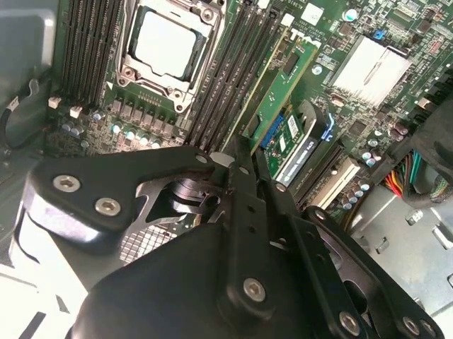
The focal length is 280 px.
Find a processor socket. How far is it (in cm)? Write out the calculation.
Pixel: (173, 34)
Edges: (126, 33), (208, 63)
Size in the image = sqrt((208 - 126)^2 + (63 - 33)^2) = 87 px
Actual size ≈ 7.0 cm
Distance from the camera = focal length * actual size / size in the image = 280 * 7.0 / 87 = 22.5 cm
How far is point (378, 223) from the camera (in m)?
0.261
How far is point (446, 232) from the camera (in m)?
0.197
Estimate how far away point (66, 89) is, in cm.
25.8
